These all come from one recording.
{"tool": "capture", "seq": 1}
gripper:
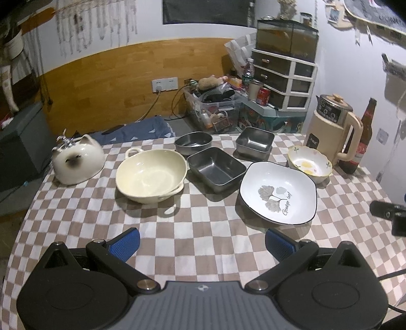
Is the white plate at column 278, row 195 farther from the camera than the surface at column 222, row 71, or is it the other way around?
surface at column 222, row 71
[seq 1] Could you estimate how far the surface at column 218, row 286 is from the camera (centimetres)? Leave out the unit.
6.0
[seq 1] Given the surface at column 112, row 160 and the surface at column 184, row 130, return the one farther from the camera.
surface at column 184, row 130
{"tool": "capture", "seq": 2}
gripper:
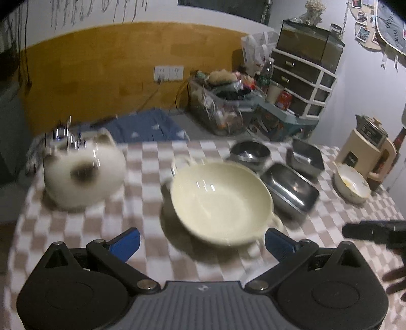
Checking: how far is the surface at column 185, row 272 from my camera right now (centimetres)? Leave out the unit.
26.9
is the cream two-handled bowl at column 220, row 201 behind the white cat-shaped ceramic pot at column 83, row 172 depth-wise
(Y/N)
Y
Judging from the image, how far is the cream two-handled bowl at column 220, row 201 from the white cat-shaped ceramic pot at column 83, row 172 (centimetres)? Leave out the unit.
26.0
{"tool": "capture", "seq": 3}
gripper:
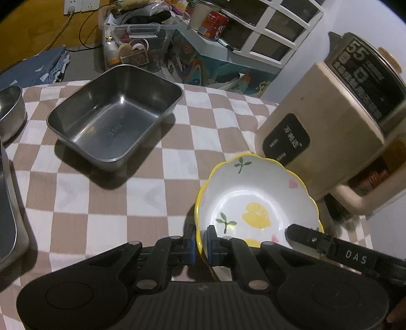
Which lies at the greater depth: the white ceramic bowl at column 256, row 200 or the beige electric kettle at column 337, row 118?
white ceramic bowl
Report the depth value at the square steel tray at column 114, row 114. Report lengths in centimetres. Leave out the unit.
21.4
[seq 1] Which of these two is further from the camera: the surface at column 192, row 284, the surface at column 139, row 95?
surface at column 139, row 95
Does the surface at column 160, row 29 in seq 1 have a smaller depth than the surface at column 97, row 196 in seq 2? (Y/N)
N
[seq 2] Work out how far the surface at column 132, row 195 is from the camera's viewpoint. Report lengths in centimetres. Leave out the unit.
35.5
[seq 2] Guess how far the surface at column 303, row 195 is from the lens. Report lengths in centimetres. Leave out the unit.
40.7
